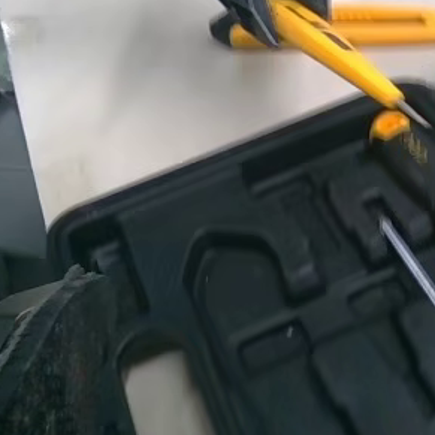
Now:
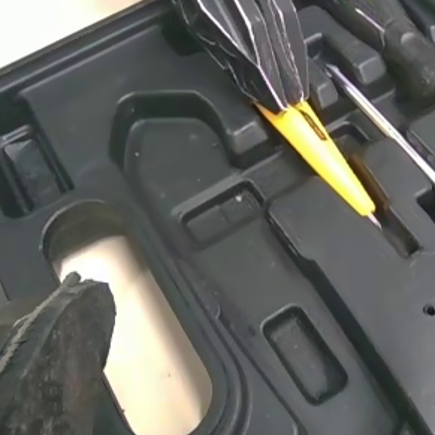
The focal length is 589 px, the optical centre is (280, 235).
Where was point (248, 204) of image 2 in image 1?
[296, 340]
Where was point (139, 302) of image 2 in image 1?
[190, 422]
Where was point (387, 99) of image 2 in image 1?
[433, 259]
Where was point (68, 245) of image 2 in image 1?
[137, 359]
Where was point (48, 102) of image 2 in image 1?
[139, 227]
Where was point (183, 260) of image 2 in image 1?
[232, 388]
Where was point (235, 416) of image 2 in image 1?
out of view
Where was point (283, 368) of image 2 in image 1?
out of view
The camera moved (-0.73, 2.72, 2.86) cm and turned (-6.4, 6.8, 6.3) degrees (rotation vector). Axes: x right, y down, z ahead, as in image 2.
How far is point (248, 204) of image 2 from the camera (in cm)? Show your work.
In image 1: (296, 340)
Lens distortion: small
With the camera's turn undone = (296, 340) rotated by (6.4, -6.8, -6.3) degrees = (234, 275)
Parallax in y = 275 − 204 = 71 px
Pixels from centre = 275 − 235 = 40 px
Depth = (focal length × move down − pixels from centre × move ahead) / parallax = (589 × 2.72 − 40 × 2.86) / 71 = (1602.08 − 114.4) / 71 = 1487.68 / 71 = 21.0 cm
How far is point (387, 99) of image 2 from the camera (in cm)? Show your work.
In image 1: (433, 259)
Lens distortion: small
With the camera's turn undone = (433, 259) rotated by (6.4, -6.8, -6.3) degrees = (359, 181)
Parallax in y = 181 − 99 = 82 px
Pixels from centre = 181 − 235 = -54 px
Depth = (focal length × move down − pixels from centre × move ahead) / parallax = (589 × 2.72 − (-54) × 2.86) / 82 = (1602.08 − (-154.44)) / 82 = 1756.52 / 82 = 21.4 cm
